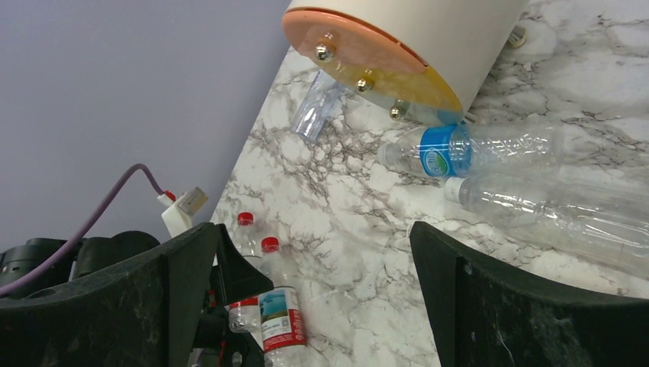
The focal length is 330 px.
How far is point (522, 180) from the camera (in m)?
0.382
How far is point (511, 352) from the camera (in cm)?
7.0
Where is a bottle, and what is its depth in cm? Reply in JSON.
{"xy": [585, 219], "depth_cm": 33.0}
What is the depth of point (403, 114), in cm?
46.2
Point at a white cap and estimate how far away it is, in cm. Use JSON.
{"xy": [454, 183], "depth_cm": 38.8}
